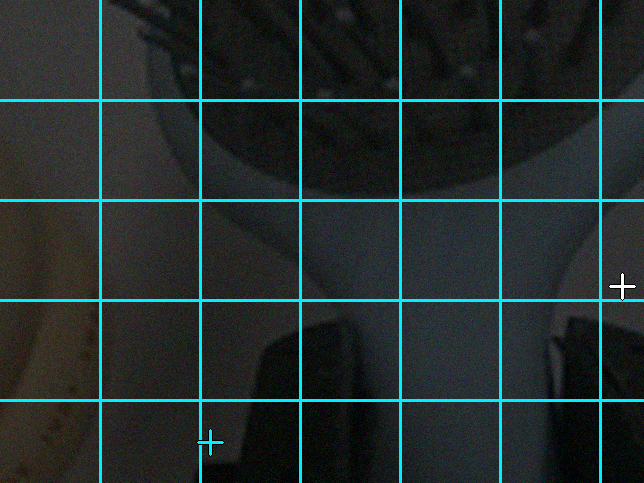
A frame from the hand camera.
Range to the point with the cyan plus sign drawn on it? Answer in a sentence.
The point with the cyan plus sign drawn on it is at a depth of 23.2 centimeters.
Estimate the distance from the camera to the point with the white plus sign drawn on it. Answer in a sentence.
The point with the white plus sign drawn on it sits 22.7 centimeters from the camera.
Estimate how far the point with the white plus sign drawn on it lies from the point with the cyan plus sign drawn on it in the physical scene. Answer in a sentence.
A straight line from the point with the cyan plus sign drawn on it to the point with the white plus sign drawn on it would be 9.9 centimeters long.
